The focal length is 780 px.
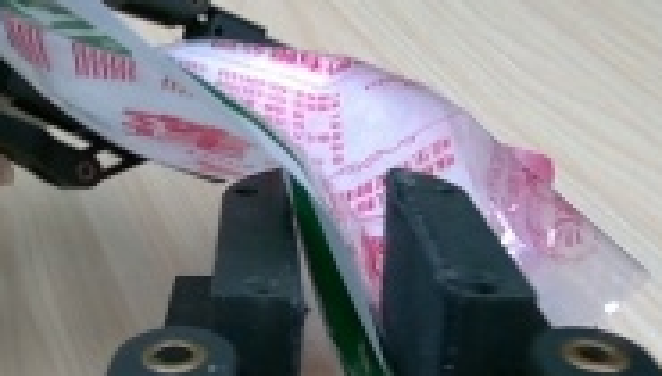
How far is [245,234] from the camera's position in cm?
8.9

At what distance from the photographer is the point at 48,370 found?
267mm

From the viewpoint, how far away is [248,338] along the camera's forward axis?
0.077 metres

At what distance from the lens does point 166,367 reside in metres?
0.069

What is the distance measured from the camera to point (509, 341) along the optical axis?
7.8 cm

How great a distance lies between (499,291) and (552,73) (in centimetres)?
37.7

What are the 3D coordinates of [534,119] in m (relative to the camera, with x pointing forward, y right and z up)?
(0.400, 0.102, 0.034)

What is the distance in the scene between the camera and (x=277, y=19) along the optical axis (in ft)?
1.472

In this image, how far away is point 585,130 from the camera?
15.64 inches

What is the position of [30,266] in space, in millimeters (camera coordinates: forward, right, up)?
(301, -120, -31)

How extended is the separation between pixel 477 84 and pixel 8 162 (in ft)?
0.892

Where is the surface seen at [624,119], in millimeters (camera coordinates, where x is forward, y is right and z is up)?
(407, 148, 35)

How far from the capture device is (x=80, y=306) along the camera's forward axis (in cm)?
28.9

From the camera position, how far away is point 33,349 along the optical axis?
0.896ft
